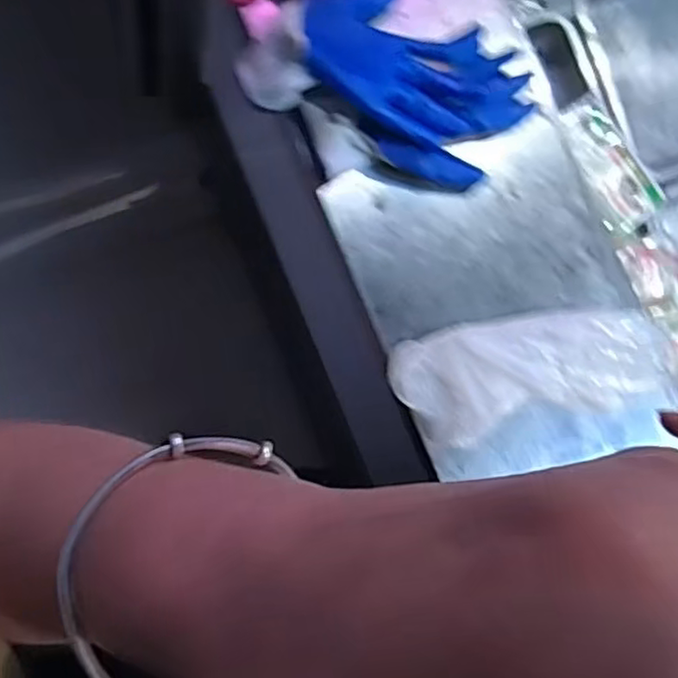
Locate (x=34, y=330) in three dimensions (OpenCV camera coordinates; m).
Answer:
(-0.656, -0.017, 1.324)

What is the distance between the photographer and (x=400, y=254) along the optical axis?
1.868ft

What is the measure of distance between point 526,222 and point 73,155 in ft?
4.11

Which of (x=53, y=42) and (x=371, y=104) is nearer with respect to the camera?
(x=371, y=104)

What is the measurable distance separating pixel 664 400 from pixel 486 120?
1.001 feet

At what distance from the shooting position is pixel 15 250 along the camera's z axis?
4.073 ft

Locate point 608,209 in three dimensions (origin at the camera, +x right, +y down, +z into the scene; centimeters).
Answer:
(33.5, -16.4, 86.3)

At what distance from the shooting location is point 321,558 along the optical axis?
131 mm

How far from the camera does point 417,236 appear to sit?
1.885 ft

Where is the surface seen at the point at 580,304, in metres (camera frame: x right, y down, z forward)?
(0.214, -0.031, 0.613)

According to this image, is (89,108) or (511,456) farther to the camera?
(89,108)

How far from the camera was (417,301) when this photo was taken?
57.2 centimetres

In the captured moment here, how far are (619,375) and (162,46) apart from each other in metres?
0.66

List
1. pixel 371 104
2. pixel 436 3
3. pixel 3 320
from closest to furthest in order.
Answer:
1. pixel 371 104
2. pixel 436 3
3. pixel 3 320

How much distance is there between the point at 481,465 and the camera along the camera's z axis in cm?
56.8

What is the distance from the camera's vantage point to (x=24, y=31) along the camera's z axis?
140.5 centimetres

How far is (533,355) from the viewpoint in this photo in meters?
0.58

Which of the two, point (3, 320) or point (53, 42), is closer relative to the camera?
point (3, 320)

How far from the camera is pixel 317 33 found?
0.52 meters

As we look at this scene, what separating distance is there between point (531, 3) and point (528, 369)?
2.180 ft

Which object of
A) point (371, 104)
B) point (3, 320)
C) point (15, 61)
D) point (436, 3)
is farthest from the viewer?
point (15, 61)

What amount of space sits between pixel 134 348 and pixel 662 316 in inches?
41.29

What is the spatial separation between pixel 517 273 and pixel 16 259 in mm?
1033
